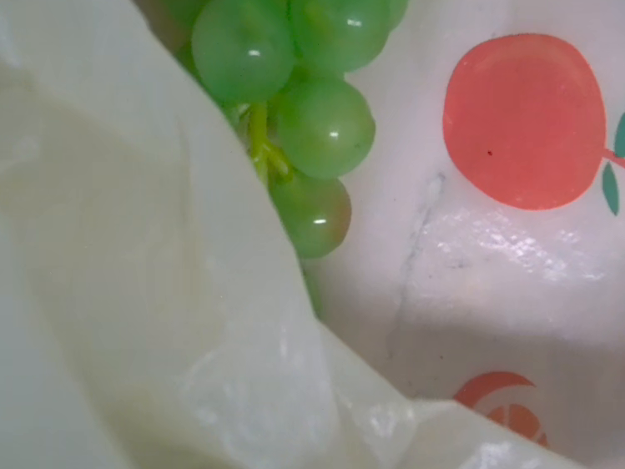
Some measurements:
more distant of point x=469, y=128 / point x=331, y=81 ... point x=469, y=128
depth of point x=287, y=138 ... 11.0 cm
camera depth of point x=523, y=276 ... 13.1 cm
estimated depth of point x=595, y=119 ... 13.8 cm
